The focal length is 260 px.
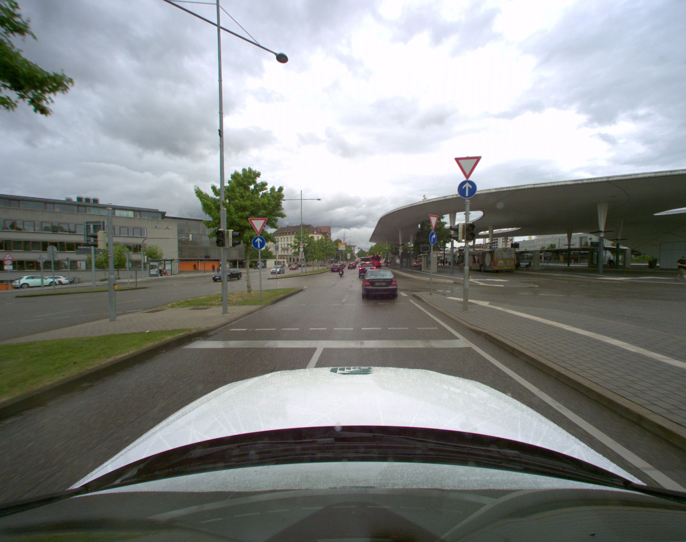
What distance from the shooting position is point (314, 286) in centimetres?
1916

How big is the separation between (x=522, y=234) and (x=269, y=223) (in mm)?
61522

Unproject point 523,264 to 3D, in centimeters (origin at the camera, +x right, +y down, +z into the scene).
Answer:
(2471, -73, 3604)

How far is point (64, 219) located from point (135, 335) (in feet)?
198

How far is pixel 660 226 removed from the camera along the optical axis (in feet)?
129

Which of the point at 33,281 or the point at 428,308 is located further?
the point at 33,281

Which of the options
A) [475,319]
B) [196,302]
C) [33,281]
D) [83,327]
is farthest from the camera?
[33,281]

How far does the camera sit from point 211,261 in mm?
73058

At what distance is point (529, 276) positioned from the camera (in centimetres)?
2220

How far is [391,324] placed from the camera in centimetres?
667

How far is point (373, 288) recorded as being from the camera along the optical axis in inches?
435

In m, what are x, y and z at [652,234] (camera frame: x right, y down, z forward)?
(48.26, -5.50, 40.64)

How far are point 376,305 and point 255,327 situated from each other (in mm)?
4738

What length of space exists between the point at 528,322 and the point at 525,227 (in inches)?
2023

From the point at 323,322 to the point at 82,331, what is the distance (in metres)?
6.35

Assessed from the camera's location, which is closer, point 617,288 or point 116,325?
point 116,325

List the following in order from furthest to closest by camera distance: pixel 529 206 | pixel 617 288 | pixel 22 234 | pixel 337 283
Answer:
pixel 22 234, pixel 529 206, pixel 337 283, pixel 617 288

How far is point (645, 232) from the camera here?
137 feet

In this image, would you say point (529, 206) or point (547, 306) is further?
point (529, 206)

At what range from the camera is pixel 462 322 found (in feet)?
21.9

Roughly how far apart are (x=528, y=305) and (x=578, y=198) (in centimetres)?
2255

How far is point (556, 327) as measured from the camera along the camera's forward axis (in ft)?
17.9

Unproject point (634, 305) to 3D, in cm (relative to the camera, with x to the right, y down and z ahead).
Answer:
(972, 120, 870)
